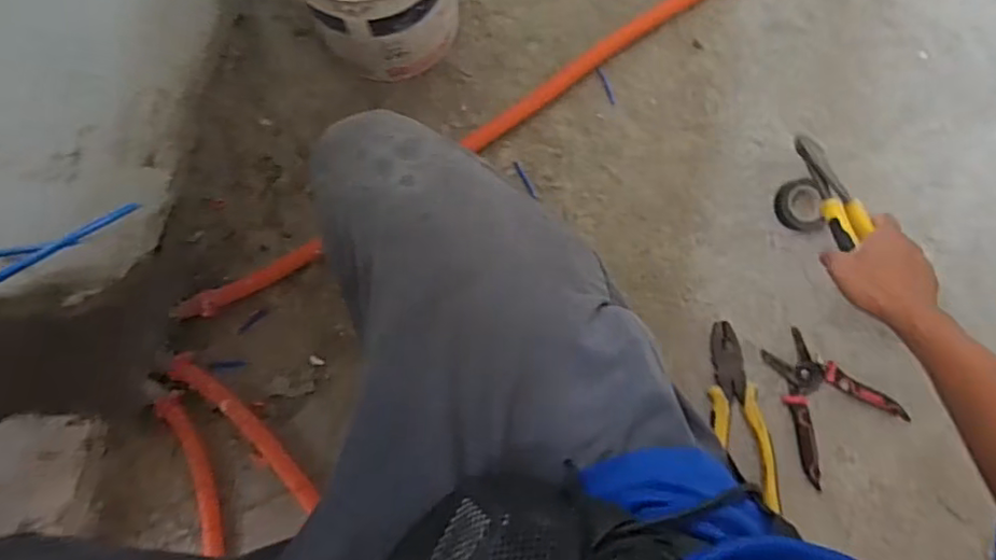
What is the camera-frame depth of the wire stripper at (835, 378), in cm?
69.2
